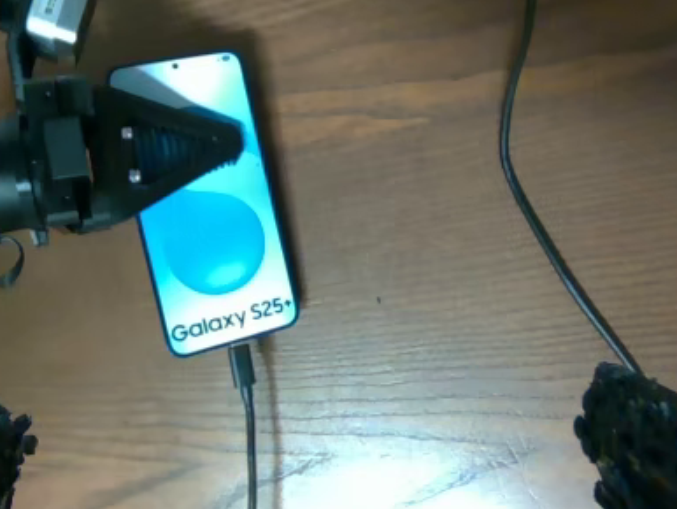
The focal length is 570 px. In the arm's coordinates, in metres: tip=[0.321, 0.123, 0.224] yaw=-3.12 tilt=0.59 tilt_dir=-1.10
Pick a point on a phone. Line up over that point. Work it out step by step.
Phone: pixel (218, 257)
Spot straight below the gripper: (394, 330)
Gap right in the picture ≈ -0.091 m
Gap up in the picture ≈ 0.040 m
Picture right, in the arm's axes = (cos(yaw), sin(yaw)) = (cos(-3.12), sin(-3.12)) = (-1.000, -0.022)
Picture up, in the arm's axes = (-sin(yaw), cos(yaw)) = (0.022, -1.000)
Move = gap right · picture right + gap up · picture up = -0.091 · (-1.000, -0.022) + 0.040 · (0.022, -1.000) = (0.092, -0.038) m
New position = tip + move = (0.321, 0.123) + (0.092, -0.038) = (0.413, 0.085) m
Length of the move = √(0.092² + (-0.038)²) = 0.100 m
Lined up before moving (within 0.02 m)? 0.100 ≥ 0.02, so no
